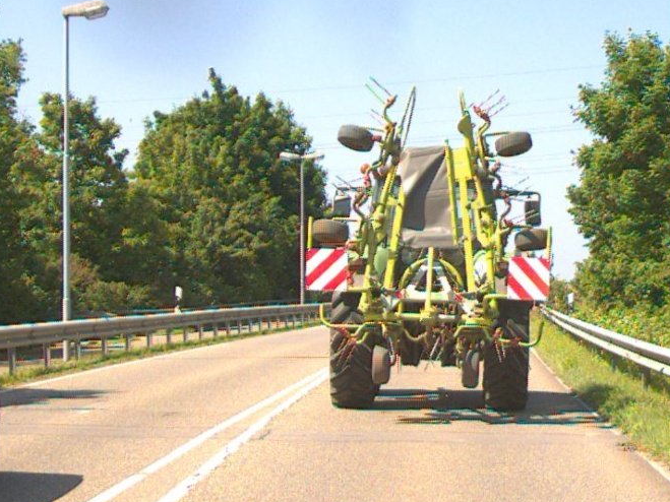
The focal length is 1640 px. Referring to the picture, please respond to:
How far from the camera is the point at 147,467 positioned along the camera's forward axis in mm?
12869

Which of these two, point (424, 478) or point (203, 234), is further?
point (203, 234)

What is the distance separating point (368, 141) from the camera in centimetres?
1740

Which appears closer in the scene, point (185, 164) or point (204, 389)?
point (204, 389)

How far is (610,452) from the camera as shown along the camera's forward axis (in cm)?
1394

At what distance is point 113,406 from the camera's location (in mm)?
18703

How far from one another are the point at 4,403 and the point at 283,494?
2317mm

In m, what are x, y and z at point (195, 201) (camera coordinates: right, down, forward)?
(-6.45, -2.17, 76.89)

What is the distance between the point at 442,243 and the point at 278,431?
2427 millimetres

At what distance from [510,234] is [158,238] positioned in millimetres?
54551

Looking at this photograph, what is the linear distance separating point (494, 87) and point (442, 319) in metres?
2.49

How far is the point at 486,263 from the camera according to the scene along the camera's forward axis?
1832 centimetres

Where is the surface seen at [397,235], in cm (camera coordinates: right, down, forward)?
(65, -15, 1715)

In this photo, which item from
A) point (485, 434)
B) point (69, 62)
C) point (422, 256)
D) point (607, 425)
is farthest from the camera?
point (69, 62)

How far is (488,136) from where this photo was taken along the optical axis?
1734cm

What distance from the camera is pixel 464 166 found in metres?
16.5

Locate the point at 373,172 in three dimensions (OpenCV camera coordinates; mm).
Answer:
(415, -791, 17426)

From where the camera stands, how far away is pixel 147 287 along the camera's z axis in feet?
210

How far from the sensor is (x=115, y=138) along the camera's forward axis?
65.2m

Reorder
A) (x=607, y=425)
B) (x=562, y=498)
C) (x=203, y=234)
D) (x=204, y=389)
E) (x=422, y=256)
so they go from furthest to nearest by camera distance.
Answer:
(x=203, y=234) → (x=204, y=389) → (x=422, y=256) → (x=607, y=425) → (x=562, y=498)

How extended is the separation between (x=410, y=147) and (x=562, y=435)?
125 inches

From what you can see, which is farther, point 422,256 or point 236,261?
point 236,261

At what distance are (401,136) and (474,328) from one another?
2.23 m
